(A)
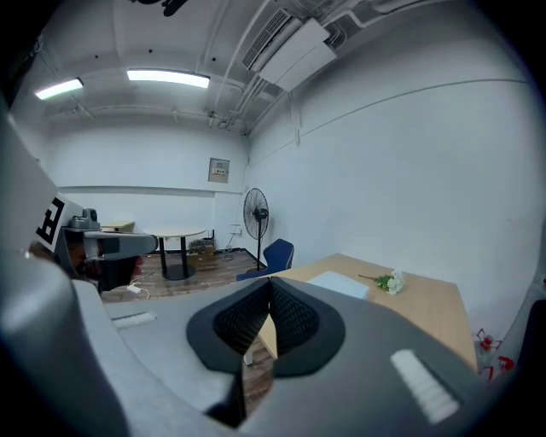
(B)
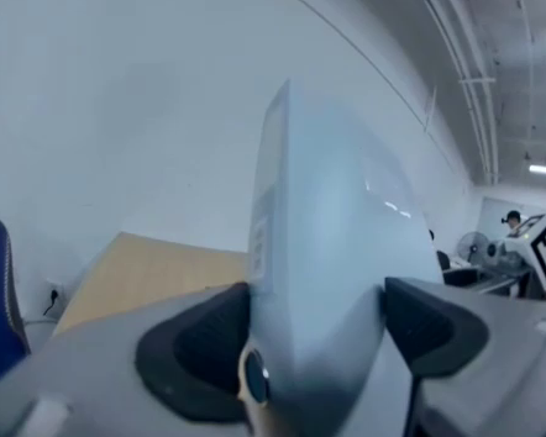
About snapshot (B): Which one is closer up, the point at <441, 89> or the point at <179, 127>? the point at <179, 127>
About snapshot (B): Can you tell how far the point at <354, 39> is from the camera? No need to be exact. ~3 feet
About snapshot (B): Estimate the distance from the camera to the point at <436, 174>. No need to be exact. ~5 feet
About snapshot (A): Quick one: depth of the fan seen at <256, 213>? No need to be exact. ~6 feet
